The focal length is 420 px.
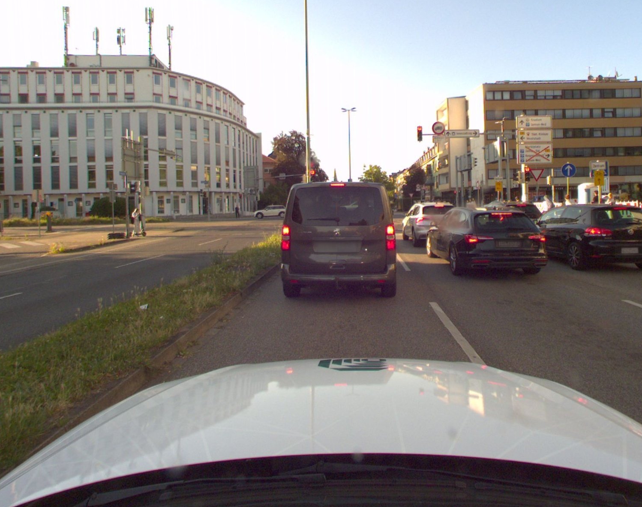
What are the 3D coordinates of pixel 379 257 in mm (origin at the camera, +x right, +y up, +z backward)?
(923, -35, -6374)

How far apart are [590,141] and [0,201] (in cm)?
8386

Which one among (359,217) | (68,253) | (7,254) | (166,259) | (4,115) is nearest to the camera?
(359,217)

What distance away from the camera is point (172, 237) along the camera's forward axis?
22764 millimetres

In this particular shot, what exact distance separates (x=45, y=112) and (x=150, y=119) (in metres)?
13.9

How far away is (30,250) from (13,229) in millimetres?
23007

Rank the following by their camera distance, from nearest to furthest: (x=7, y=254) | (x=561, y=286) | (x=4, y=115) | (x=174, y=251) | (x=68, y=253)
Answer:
(x=561, y=286)
(x=174, y=251)
(x=68, y=253)
(x=7, y=254)
(x=4, y=115)

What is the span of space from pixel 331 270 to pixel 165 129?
60171 millimetres

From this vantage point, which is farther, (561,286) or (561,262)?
(561,262)

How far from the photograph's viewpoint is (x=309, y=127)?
21.7 meters

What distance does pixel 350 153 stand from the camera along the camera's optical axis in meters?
55.5

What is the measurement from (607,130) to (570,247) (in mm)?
61735

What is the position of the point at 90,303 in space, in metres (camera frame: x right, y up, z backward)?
(-3.77, -0.76, -7.26)

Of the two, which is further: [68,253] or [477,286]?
[68,253]

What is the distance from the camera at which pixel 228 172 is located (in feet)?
229

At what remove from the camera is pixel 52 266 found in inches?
499

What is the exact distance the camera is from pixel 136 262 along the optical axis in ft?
41.0

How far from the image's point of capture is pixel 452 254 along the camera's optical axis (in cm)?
877

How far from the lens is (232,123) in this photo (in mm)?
70017

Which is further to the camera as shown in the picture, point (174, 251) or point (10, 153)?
point (10, 153)

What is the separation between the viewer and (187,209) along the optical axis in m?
62.8

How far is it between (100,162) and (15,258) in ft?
157

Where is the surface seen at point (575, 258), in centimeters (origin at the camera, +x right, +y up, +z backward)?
(572, -9, -905)
